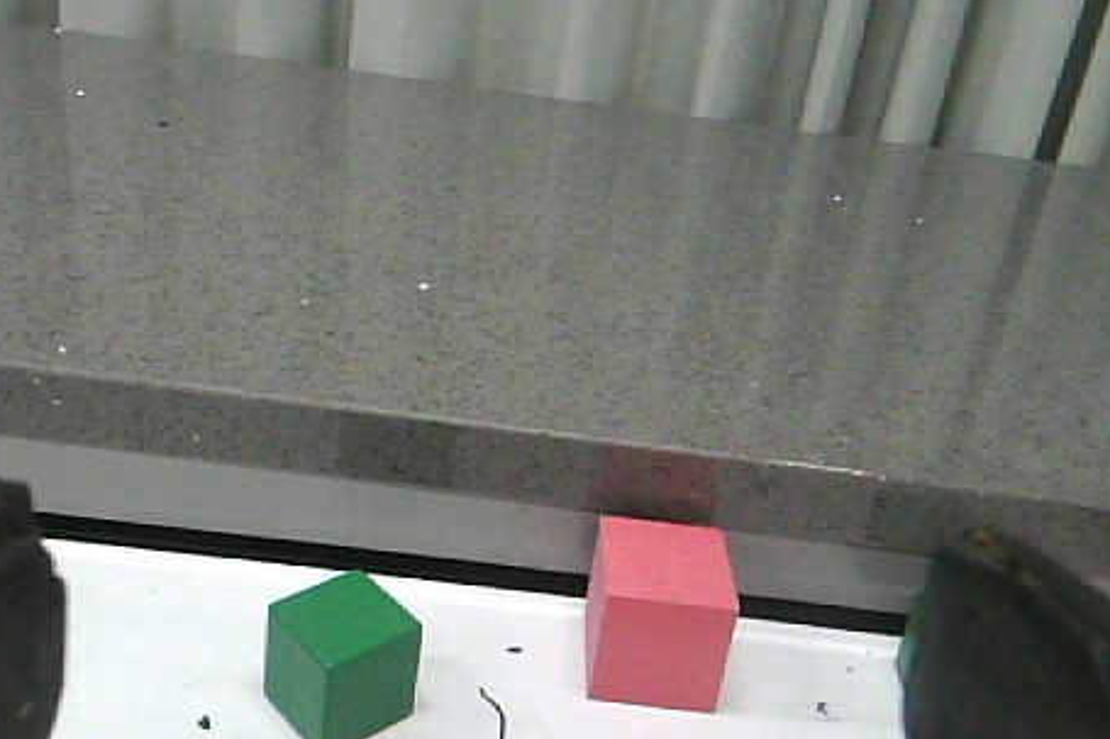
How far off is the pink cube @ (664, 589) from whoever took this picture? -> 53.0 cm
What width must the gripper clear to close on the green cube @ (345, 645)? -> 7.2 cm
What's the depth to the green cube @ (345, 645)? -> 49.0 cm
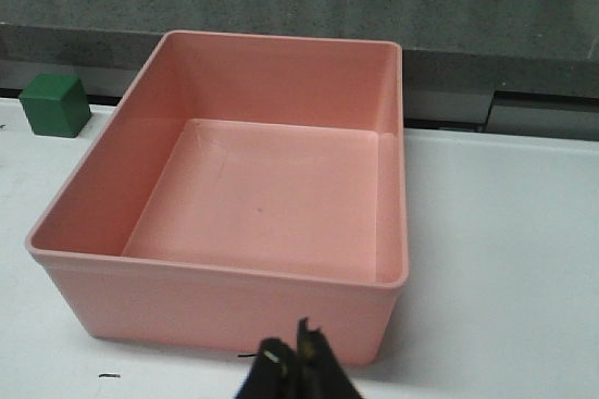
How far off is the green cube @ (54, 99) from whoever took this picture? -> 56.0 cm
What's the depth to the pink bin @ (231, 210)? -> 50.2 cm
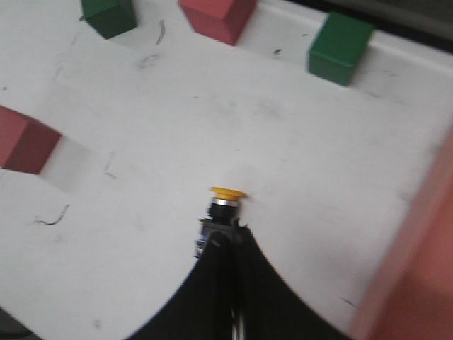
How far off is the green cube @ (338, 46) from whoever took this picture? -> 34.2 cm
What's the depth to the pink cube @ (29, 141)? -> 41.3 cm
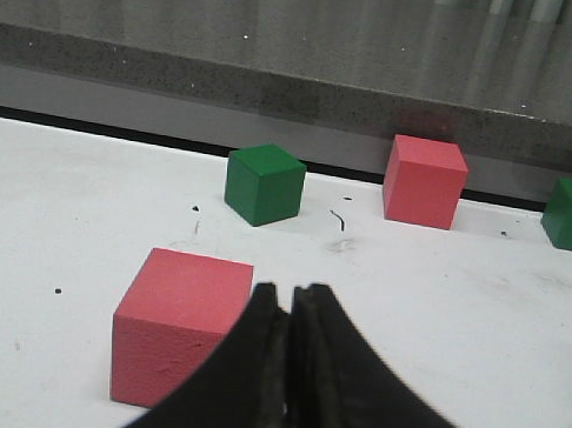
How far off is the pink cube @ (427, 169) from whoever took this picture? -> 49.4 cm
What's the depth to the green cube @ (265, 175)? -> 45.6 cm
